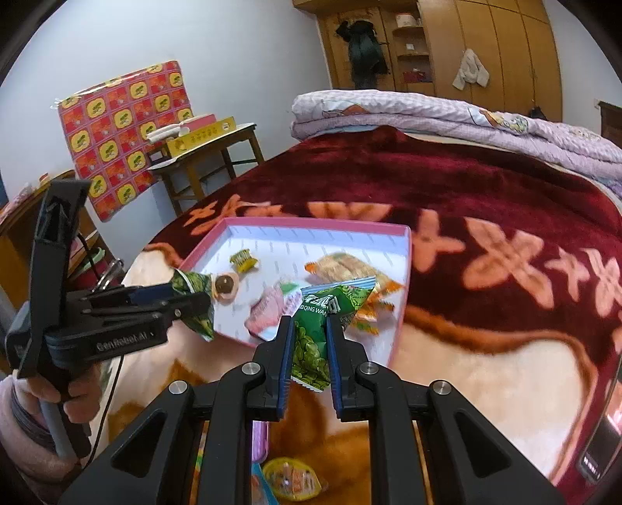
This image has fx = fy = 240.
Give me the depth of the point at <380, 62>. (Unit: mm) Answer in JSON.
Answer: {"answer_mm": 2154}
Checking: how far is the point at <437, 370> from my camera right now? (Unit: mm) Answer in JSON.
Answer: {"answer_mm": 169}
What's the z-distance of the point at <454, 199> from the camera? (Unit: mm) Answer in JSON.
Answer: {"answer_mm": 360}
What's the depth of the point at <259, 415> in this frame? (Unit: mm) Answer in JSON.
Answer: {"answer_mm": 65}
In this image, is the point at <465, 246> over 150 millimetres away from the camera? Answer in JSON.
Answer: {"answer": true}
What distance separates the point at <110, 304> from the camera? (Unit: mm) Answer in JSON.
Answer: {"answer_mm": 154}
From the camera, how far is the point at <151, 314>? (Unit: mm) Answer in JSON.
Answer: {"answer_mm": 121}
